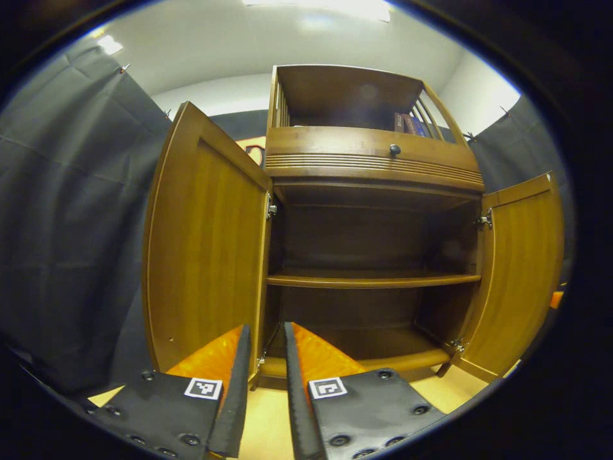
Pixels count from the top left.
Question: Of the two, point (212, 173) and point (372, 146), which is closest to the camera?
Answer: Point (212, 173).

Question: With the wooden shoe cabinet at (375, 166) as zero, what's the depth of point (141, 208)?
Answer: 31.9 centimetres.

Question: distance camera point (346, 322)
Answer: 73.5 centimetres.

Question: How much further away from here is the knob at (394, 150) than point (234, 254)?
Answer: 12.7 centimetres.

Question: Depth estimate for point (271, 280), please.
Answer: 39.9 centimetres.

Question: What's the depth of point (393, 186) in this frame?
Answer: 41.1 centimetres.

